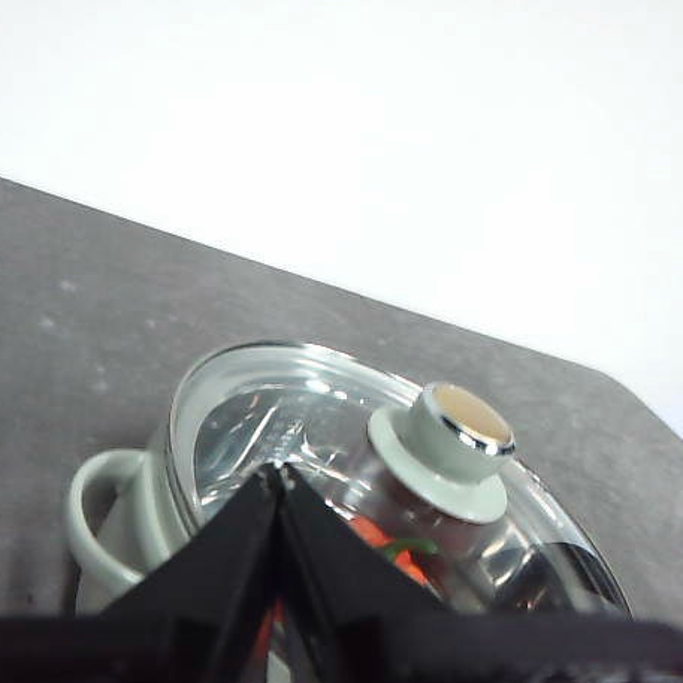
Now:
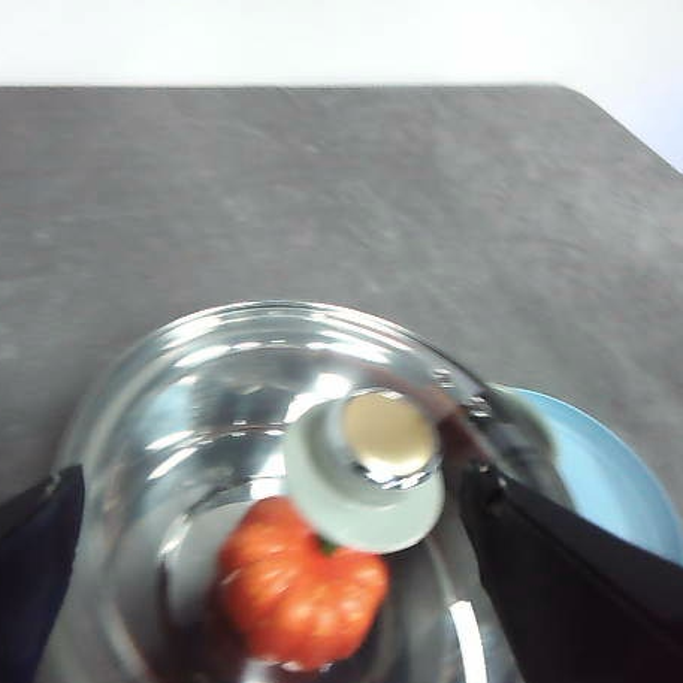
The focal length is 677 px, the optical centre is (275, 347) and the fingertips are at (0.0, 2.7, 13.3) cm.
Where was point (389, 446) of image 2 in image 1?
[472, 421]
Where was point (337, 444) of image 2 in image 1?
[431, 406]
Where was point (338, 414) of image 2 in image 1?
[430, 390]
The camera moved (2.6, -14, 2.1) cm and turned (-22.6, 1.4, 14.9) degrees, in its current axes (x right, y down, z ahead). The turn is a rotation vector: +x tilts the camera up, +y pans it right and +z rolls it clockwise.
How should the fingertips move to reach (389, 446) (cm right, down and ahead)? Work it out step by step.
Same point in image 1: (472, 421)
Lens distortion: small
With the camera's turn undone = (472, 421) rotated by (22.6, -1.4, -14.9) degrees = (441, 97)
Parallax in y = 97 - 446 = -349 px
Pixels from centre = 97 - 347 = -250 px
Depth = (focal length * move down - pixels from centre * move ahead) / parallax = (677 * (-14) - (-250) * 2.1) / (-349) = (-9478 - (-525)) / (-349) = -8953 / (-349) = 25.7 cm
Right of the camera = (x - centre x) * depth / focal length = (389 - 275) * 25.7 / 677 = 4.3 cm
Down from the camera = (y - centre y) * depth / focal length = (446 - 347) * 25.7 / 677 = 3.8 cm
From the fingertips = (right, down, depth) - fingertips = (4.3, 3.8, 25.7) - (0.0, 2.7, 13.3) = (4.3, 1.1, 12.4) cm
Is that point where the fingertips would close? no
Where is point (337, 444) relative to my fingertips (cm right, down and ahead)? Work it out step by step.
Same point in image 1: (431, 406)
Lens distortion: small
With the camera's turn undone = (431, 406) rotated by (22.6, -1.4, -14.9) degrees = (396, 92)
Parallax in y = 92 - 444 = -352 px
Pixels from centre = 92 - 347 = -255 px
Depth = (focal length * move down - pixels from centre * move ahead) / parallax = (677 * (-14) - (-255) * 2.1) / (-352) = (-9478 - (-535.5)) / (-352) = -8942.5 / (-352) = 25.4 cm
Right of the camera = (x - centre x) * depth / focal length = (337 - 275) * 25.4 / 677 = 2.3 cm
Down from the camera = (y - centre y) * depth / focal length = (444 - 347) * 25.4 / 677 = 3.6 cm
From the fingertips = (right, down, depth) - fingertips = (2.3, 3.6, 25.4) - (0.0, 2.7, 13.3) = (2.3, 0.9, 12.1) cm
Is that point where the fingertips would close? no
